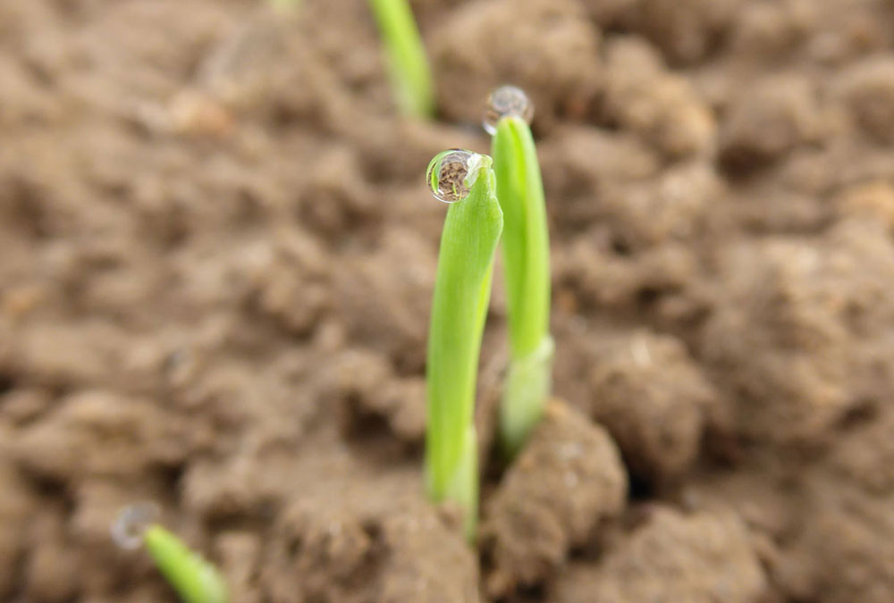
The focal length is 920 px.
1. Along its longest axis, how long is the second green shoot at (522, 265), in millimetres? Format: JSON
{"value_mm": 25}
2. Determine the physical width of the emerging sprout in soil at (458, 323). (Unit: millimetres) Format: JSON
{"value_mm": 3}
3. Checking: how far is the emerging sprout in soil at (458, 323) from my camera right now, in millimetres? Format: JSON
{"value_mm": 58}
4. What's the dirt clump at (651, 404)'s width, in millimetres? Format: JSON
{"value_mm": 10}
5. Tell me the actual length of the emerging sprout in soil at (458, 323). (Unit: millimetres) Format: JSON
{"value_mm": 24}
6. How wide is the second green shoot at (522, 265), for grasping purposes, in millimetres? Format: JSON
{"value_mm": 3}
